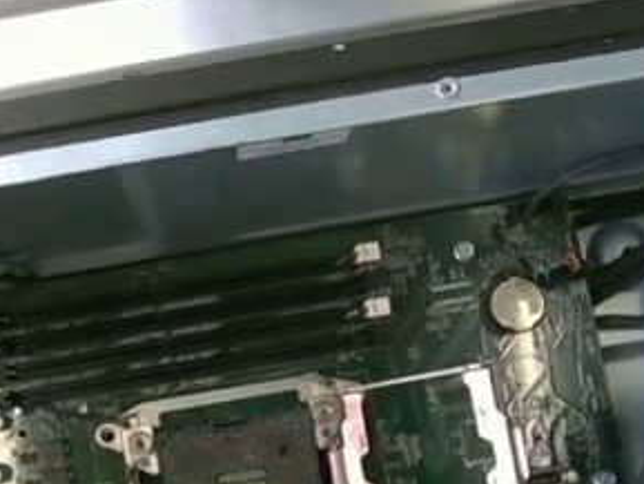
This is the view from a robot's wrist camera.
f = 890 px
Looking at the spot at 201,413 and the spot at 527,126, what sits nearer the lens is the spot at 527,126.
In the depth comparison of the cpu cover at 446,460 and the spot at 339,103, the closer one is the spot at 339,103.
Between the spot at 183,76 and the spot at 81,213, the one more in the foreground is the spot at 183,76.
